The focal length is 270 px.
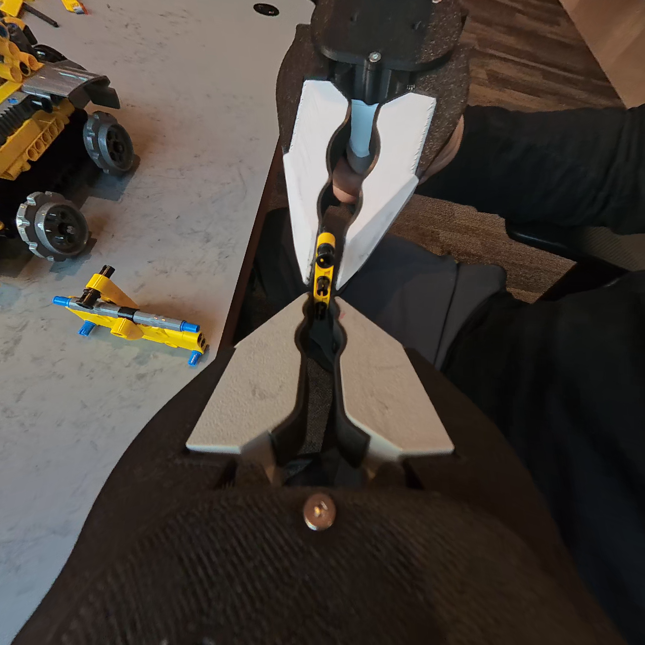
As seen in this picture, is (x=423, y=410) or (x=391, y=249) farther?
(x=391, y=249)

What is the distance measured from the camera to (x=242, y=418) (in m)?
0.071

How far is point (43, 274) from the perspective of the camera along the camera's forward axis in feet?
0.564

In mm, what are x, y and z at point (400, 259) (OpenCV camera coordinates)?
(102, -83, 356)

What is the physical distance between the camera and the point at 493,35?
227.3cm

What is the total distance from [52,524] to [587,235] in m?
0.537

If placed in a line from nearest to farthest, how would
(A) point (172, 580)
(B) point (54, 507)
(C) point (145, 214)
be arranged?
1. (A) point (172, 580)
2. (B) point (54, 507)
3. (C) point (145, 214)

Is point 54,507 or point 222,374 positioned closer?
point 222,374

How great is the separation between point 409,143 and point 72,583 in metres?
0.170

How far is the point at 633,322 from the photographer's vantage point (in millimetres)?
191

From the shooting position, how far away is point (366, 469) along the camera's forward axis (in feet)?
0.240

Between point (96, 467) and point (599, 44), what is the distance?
4.642 m

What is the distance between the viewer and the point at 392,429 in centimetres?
6.9

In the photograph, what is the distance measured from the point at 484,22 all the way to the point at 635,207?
345.4 centimetres

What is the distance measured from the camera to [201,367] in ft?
0.541

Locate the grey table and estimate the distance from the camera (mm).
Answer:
(174, 174), 224 mm

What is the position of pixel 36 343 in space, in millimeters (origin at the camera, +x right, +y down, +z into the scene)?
(-164, 12, 155)

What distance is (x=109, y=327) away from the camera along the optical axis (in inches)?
6.52

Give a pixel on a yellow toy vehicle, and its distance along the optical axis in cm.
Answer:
(38,132), 16.7 cm
